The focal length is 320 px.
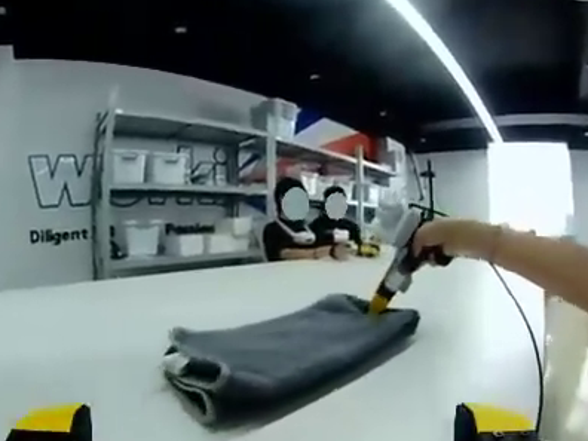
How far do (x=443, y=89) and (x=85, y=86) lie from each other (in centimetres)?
426.2

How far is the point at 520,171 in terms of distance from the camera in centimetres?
440.1

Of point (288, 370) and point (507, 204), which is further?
point (507, 204)

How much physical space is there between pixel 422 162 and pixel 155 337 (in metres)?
6.234

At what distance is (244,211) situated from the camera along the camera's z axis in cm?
337.1

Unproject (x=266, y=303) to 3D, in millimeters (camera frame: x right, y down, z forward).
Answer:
(-60, 182, 675)

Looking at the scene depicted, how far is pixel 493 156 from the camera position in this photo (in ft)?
15.668

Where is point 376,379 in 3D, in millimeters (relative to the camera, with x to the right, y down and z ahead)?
(98, 177, 318)

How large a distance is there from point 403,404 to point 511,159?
582.1 cm

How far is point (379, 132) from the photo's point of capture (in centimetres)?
534.7

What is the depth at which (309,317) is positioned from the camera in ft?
1.527

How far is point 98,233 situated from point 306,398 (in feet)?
8.421

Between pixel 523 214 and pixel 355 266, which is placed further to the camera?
pixel 523 214

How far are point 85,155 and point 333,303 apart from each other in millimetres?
2624

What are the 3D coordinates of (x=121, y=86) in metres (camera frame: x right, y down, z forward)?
(-1.569, -1.331, 2.463)

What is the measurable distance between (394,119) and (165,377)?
5422mm

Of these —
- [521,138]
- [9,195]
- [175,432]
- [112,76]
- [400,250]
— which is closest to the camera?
[175,432]

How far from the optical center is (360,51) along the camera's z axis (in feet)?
10.129

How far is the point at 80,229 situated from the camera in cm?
219.5

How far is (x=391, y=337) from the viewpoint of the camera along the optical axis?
1.349 feet

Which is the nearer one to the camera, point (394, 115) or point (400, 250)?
point (400, 250)

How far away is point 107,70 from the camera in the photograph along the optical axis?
2.351 meters

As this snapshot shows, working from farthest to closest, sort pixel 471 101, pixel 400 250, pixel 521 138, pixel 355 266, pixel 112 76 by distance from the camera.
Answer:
pixel 521 138, pixel 471 101, pixel 112 76, pixel 355 266, pixel 400 250
